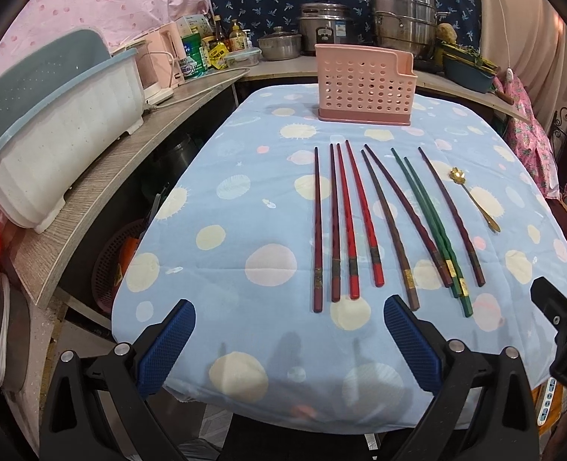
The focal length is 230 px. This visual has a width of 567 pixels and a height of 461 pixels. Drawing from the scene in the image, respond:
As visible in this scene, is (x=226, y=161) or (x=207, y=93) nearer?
(x=226, y=161)

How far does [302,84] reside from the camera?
562mm

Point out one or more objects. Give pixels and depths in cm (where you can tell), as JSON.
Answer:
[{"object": "small gold spoon", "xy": [474, 196], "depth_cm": 24.1}, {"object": "rice cooker", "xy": [324, 28]}, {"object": "blue spotted tablecloth", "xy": [230, 196], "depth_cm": 28.3}, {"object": "pink perforated utensil holder", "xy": [363, 86], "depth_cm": 32.6}]

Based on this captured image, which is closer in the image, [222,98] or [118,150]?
[118,150]

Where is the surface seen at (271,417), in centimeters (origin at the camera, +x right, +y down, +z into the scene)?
(-1.0, 14.8, 13.9)

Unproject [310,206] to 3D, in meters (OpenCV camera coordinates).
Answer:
(0.030, -0.027, 0.257)

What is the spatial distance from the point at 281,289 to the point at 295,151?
212 millimetres

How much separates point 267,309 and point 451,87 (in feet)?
2.703

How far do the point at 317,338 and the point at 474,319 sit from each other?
154mm

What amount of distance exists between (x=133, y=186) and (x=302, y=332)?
72.1 centimetres

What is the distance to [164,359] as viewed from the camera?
73 millimetres

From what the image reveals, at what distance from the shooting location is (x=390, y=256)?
0.207 metres

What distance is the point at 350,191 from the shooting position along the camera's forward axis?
267 mm

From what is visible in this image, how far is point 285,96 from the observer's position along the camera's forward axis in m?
0.498

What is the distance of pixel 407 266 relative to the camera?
0.193m

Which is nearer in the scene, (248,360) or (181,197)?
(248,360)

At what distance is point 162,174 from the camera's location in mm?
589

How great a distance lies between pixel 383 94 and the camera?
0.331 metres
